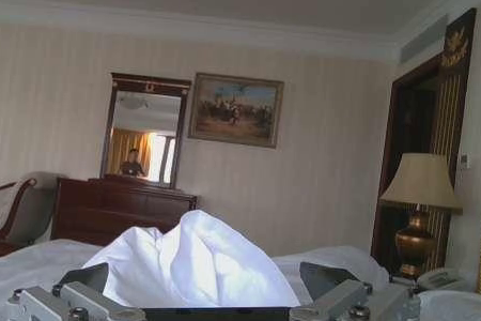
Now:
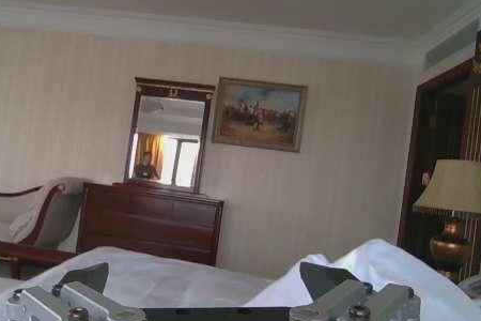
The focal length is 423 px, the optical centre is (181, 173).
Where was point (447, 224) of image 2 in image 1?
[411, 217]
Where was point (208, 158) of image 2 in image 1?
[184, 154]
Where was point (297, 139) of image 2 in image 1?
[274, 135]
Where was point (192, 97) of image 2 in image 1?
[168, 93]
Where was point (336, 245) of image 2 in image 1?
[311, 241]
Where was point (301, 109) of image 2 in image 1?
[278, 105]
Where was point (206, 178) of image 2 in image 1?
[182, 173]
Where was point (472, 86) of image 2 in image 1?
[441, 80]
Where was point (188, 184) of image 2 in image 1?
[164, 180]
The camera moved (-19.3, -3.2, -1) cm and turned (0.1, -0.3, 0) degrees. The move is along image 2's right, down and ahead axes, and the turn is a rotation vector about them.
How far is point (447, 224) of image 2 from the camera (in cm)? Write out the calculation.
Match in image 1: (411, 217)
Lens distortion: small
Without the rotation = (411, 217) rotated by (-0.1, 0.3, 0) degrees = (414, 218)
Disparity in x = 414 - 447 = -33 px
Pixels from centre = 414 - 181 = 233 px
Depth = (focal length * move right - pixels from centre * move ahead) / disparity = (423 * (-19.3) - 233 * (-1)) / (-33) = (-8163.9 - (-233)) / (-33) = -7930.9 / (-33) = 240.3 cm
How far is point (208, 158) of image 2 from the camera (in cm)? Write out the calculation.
Match in image 1: (184, 154)
Lens distortion: small
Without the rotation = (184, 154) rotated by (-0.1, 0.3, 0) degrees = (186, 155)
Disparity in x = 186 - 208 = -22 px
Pixels from centre = 186 - 181 = 5 px
Depth = (focal length * move right - pixels from centre * move ahead) / disparity = (423 * (-19.3) - 5 * (-1)) / (-22) = (-8163.9 - (-5)) / (-22) = -8158.9 / (-22) = 370.9 cm
